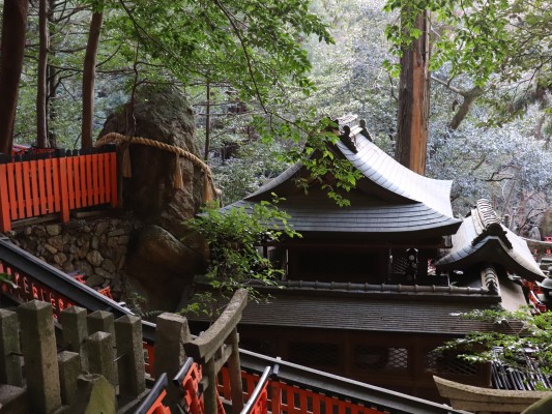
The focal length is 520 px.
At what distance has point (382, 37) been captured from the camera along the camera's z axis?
20758mm

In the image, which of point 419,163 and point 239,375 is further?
point 419,163

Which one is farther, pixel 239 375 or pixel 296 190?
pixel 296 190

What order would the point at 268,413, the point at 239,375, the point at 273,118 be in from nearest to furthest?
the point at 239,375 → the point at 268,413 → the point at 273,118

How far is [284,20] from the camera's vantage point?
19.7 feet

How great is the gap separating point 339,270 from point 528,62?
17.2 ft

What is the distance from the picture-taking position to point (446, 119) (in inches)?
822

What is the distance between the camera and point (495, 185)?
2414 centimetres

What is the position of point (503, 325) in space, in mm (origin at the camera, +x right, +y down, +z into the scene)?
(3481, 1813, 8105)

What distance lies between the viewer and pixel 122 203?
991cm

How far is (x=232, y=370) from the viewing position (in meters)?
4.07

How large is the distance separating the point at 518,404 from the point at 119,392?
2607mm

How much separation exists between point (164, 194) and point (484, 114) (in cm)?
1535

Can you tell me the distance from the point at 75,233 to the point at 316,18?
5.46 m

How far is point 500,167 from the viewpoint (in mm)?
22505

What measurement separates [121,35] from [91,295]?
714 cm

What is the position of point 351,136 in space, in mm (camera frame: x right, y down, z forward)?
(1642, -1543, 11455)

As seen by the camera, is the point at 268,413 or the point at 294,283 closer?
the point at 268,413

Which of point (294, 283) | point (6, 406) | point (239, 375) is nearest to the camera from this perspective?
point (6, 406)

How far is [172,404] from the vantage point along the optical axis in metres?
3.12

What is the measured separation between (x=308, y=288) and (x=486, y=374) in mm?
3111

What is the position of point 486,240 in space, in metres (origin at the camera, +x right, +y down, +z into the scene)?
(3.88, 0.62, 9.79)

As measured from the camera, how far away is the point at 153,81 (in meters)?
10.1
